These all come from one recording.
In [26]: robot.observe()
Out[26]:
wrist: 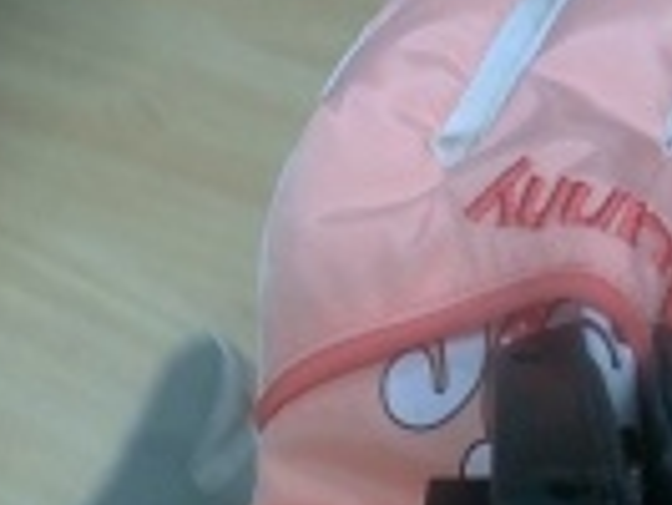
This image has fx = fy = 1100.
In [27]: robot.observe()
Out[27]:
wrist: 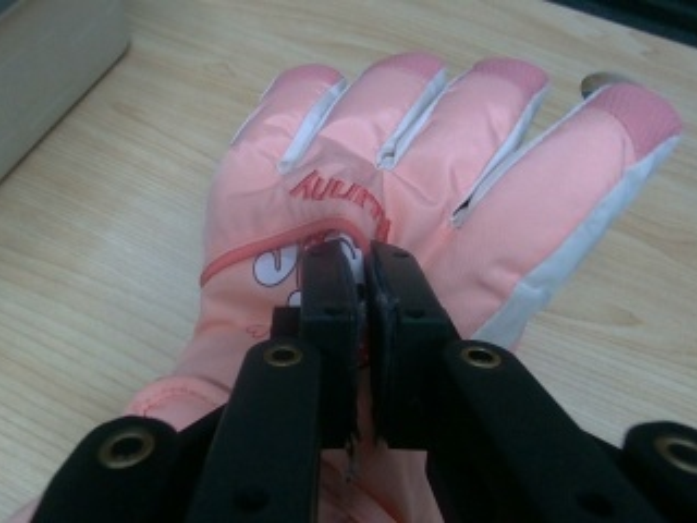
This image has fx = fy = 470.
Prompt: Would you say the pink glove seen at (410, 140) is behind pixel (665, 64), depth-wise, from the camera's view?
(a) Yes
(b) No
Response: (b)

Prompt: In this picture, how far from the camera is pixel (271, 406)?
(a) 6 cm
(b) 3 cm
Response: (a)

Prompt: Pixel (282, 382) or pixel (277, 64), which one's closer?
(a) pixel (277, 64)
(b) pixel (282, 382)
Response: (b)

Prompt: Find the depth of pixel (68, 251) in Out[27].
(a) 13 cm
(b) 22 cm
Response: (b)

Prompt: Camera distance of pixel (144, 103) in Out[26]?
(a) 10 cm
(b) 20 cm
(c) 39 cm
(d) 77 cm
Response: (c)

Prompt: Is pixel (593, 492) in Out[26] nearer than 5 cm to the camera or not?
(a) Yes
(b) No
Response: (b)

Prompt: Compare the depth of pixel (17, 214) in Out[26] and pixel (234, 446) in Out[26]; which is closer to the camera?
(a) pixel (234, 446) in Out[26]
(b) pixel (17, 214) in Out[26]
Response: (a)

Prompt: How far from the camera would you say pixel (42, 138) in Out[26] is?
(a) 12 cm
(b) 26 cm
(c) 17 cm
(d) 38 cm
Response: (d)

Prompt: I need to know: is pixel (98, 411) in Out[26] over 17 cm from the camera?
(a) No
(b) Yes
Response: (b)

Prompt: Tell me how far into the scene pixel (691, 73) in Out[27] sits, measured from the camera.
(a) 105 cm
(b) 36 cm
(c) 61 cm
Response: (b)

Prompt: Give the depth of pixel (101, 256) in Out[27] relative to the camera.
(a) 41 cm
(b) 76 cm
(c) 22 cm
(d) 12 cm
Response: (c)

